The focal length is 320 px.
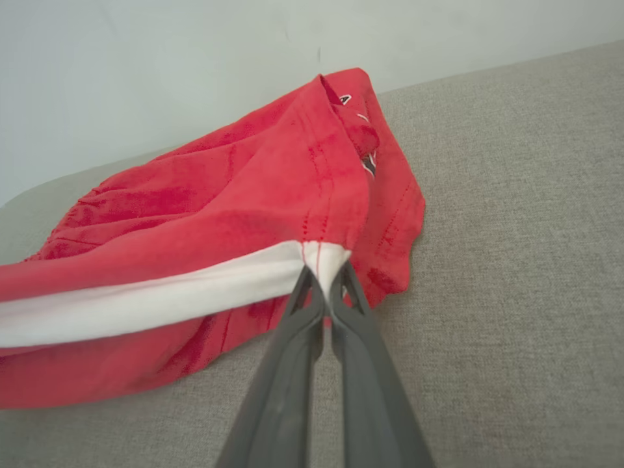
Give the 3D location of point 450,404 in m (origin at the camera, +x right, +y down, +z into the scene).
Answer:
(0.056, 0.069, 0.118)

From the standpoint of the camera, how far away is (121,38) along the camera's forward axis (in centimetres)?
48.6

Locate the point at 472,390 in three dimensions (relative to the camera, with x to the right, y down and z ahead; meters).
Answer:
(0.065, 0.063, 0.118)

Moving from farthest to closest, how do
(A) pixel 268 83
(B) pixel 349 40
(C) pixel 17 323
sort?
(A) pixel 268 83 > (B) pixel 349 40 > (C) pixel 17 323

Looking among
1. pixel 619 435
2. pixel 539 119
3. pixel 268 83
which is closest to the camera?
pixel 619 435

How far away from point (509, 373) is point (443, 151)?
0.148 m

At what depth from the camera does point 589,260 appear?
0.432 feet

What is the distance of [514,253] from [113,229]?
25.0 cm

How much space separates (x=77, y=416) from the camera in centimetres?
18.3

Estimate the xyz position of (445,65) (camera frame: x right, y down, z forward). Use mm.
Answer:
(179, -225, 424)

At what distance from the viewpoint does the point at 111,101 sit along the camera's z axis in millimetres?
566

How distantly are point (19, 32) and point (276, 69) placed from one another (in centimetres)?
39.6

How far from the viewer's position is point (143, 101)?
0.556 m

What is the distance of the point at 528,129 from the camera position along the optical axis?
0.656 ft

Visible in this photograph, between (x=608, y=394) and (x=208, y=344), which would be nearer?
(x=608, y=394)

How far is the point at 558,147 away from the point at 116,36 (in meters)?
0.573

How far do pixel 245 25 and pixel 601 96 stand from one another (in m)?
0.415

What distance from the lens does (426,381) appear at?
0.126 meters

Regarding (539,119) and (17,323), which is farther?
(539,119)

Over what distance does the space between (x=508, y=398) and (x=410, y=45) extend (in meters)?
0.437

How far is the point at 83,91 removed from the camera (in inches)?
22.07

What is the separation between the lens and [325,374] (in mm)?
144
